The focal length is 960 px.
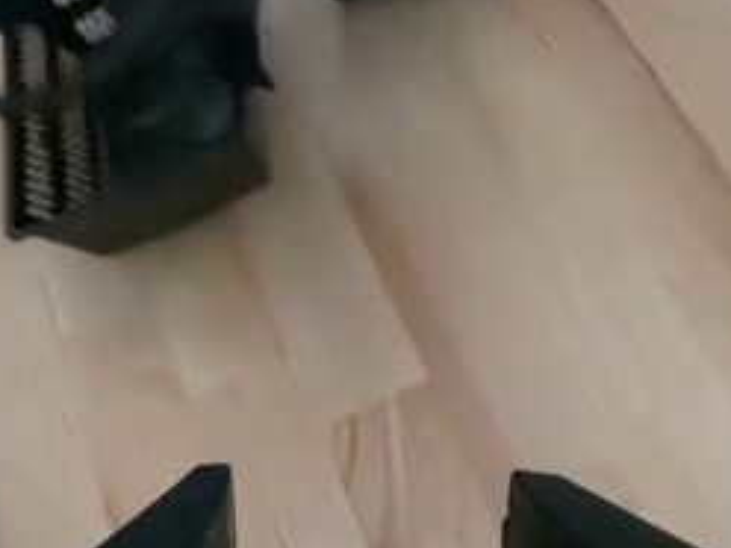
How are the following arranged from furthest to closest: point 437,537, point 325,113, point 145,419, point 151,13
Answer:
point 325,113, point 145,419, point 437,537, point 151,13

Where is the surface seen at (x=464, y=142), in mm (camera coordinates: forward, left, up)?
(421, -41, 56)

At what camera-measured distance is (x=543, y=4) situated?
447 millimetres

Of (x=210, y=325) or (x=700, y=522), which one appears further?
(x=210, y=325)

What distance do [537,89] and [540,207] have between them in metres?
0.060

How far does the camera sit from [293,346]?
0.390 metres

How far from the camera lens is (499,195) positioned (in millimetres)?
404

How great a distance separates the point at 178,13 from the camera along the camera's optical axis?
0.967 feet

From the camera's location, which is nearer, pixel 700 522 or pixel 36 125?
pixel 700 522

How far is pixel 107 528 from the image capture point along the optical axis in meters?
0.367

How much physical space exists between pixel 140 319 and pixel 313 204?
0.092 meters

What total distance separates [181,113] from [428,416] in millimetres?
159

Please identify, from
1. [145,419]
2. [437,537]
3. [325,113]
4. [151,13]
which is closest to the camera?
[151,13]

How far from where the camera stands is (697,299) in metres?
0.365

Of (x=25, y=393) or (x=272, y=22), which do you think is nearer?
(x=25, y=393)

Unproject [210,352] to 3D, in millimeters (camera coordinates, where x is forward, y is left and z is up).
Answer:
(397, 66, -33)

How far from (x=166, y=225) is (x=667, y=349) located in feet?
0.706

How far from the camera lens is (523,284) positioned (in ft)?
1.255

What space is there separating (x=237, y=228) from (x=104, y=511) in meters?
0.136

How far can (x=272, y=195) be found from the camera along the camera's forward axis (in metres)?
0.429

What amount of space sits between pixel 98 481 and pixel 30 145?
149 millimetres

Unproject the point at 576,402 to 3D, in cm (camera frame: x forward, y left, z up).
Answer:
(35.5, -7.7, -4.8)

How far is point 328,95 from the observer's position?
0.449 m
